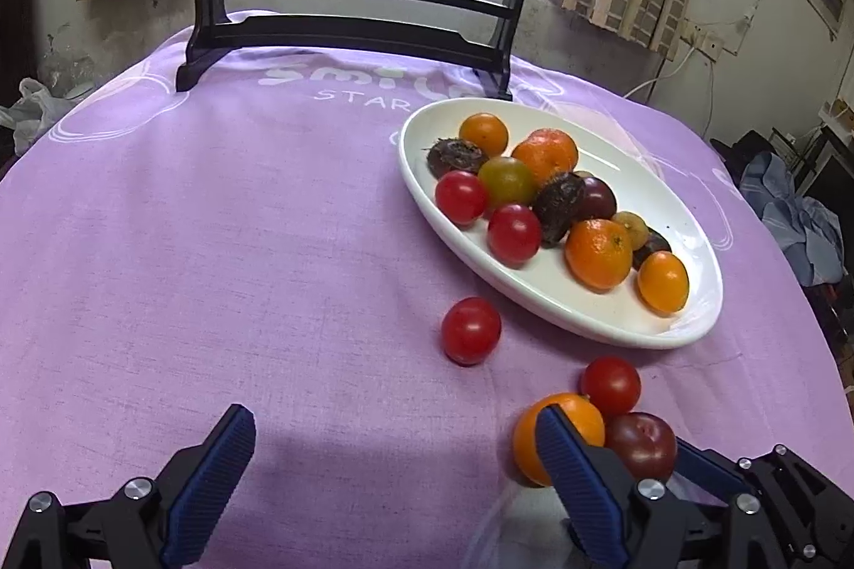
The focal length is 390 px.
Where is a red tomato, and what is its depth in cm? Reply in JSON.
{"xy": [470, 328], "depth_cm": 16.3}
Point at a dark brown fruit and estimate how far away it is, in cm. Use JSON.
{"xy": [453, 153], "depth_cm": 23.5}
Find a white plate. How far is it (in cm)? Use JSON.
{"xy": [638, 187], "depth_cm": 28.7}
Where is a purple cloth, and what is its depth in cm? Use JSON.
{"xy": [178, 258], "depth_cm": 18.4}
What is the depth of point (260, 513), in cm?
12.5
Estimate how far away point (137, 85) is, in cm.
29.8
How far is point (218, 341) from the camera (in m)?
0.163
